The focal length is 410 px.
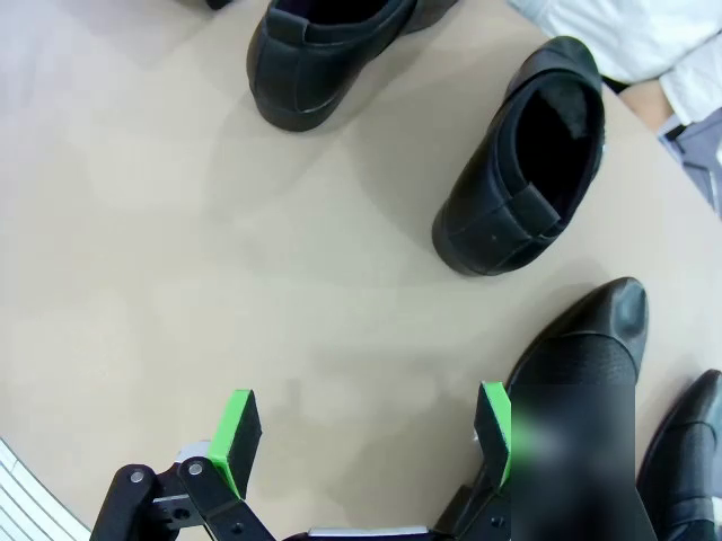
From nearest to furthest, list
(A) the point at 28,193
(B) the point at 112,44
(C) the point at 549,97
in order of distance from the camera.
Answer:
(C) the point at 549,97 → (A) the point at 28,193 → (B) the point at 112,44

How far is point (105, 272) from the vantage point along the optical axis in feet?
0.803

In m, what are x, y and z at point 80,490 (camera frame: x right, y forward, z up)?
(-0.200, 0.215, -0.154)

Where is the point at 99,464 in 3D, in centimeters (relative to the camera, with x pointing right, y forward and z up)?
(-18.0, 22.2, -13.1)

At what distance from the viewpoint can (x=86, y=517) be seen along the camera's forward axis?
0.694ft

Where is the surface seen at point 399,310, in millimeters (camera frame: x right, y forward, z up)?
(27, 271, -23)

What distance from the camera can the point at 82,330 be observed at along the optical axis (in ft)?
0.774

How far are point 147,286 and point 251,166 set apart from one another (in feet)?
0.357

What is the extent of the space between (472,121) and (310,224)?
0.155 metres

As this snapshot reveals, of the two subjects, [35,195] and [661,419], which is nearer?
[35,195]

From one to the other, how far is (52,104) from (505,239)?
0.366 m

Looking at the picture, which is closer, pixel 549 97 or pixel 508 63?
pixel 549 97

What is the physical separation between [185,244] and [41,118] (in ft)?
0.619

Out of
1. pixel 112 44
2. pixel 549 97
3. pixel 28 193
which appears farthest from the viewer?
pixel 112 44

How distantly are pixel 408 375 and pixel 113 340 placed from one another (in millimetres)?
201

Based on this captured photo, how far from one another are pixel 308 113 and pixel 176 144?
10.1 centimetres

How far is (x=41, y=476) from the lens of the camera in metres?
0.211

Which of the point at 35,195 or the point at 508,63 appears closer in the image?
the point at 35,195

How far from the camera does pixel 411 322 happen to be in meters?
0.270

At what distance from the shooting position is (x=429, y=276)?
0.277m

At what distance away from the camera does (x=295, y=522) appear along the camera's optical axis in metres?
0.237

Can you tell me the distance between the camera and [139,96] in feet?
0.877

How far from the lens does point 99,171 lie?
25.4cm
